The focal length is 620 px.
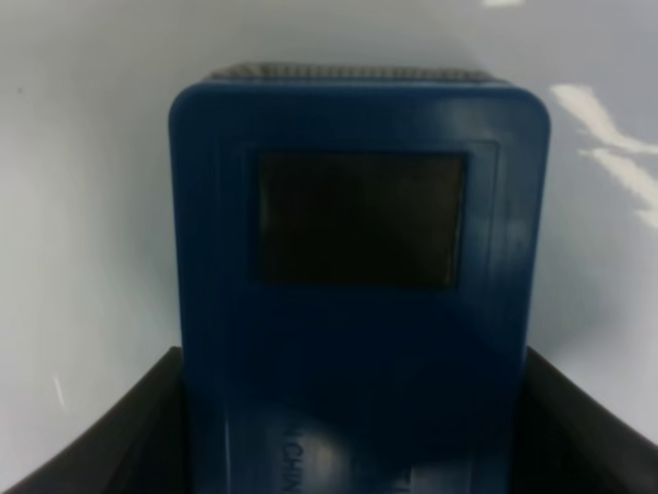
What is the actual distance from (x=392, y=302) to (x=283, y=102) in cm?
3.3

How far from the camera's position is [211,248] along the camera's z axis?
0.296ft

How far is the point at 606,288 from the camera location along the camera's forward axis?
0.119 meters

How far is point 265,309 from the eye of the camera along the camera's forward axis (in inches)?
3.63

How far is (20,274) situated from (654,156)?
12.8 cm

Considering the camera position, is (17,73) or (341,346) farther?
(17,73)

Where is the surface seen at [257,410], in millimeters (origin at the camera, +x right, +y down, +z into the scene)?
(-11, 24, 96)

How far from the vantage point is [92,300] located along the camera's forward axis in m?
0.132

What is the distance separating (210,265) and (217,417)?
0.080 feet

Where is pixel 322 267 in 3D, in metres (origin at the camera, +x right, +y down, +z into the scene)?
(-0.001, 0.002, 0.091)

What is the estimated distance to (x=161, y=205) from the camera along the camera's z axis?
4.93 inches

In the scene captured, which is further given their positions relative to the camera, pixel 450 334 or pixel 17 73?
pixel 17 73

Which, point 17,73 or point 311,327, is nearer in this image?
point 311,327

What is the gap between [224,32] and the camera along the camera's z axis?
0.116 metres

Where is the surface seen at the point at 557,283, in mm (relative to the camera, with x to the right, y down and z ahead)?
(44, 6, 119)

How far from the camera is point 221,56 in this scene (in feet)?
0.384

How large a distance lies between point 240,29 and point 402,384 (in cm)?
7.0

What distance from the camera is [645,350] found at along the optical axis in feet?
0.396

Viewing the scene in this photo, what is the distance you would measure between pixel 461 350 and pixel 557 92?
0.051m

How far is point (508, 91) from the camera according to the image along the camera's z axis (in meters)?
0.085
